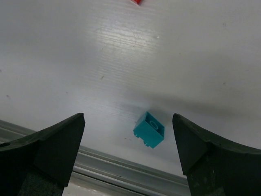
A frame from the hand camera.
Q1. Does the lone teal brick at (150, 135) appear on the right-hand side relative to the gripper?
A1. yes

